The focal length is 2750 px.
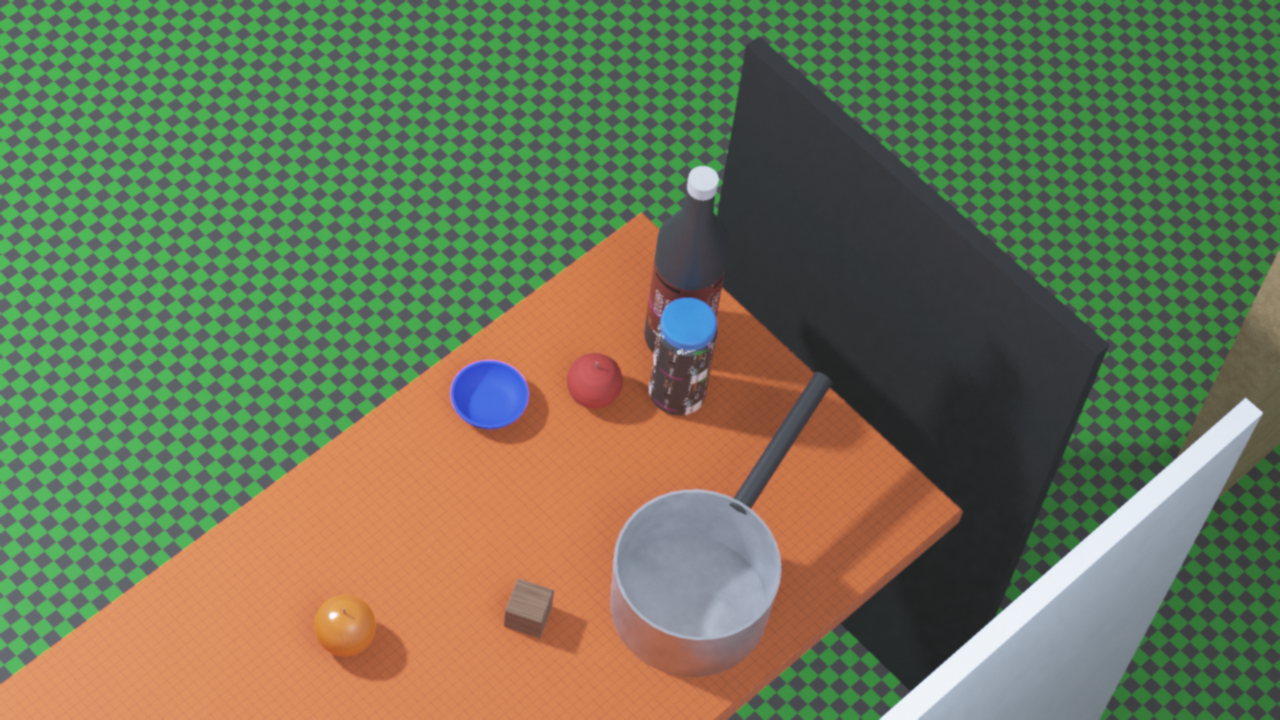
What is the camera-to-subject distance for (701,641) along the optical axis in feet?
8.996

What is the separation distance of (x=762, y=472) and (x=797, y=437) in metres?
0.057

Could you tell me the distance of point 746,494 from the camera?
2.825 m

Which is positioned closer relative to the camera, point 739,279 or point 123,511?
point 739,279

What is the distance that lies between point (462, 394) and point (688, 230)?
1.068 feet

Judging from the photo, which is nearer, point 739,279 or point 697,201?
point 697,201

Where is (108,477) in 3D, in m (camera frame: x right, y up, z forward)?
(-0.728, -0.161, 3.767)

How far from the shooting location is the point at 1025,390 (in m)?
3.004

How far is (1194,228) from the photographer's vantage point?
411.4cm

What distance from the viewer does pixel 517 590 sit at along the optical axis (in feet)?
9.229

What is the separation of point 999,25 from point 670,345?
159.7 cm

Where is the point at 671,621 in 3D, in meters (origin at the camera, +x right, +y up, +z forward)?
(0.033, -0.271, 2.847)

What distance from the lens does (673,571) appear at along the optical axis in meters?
2.877

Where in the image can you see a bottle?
[689, 253]

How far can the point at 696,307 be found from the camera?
2.873 m

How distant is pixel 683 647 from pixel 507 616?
0.188 meters

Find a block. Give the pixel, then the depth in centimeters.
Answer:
(528, 608), 280.3 centimeters

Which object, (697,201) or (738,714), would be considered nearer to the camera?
(697,201)

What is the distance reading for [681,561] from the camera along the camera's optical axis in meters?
2.884
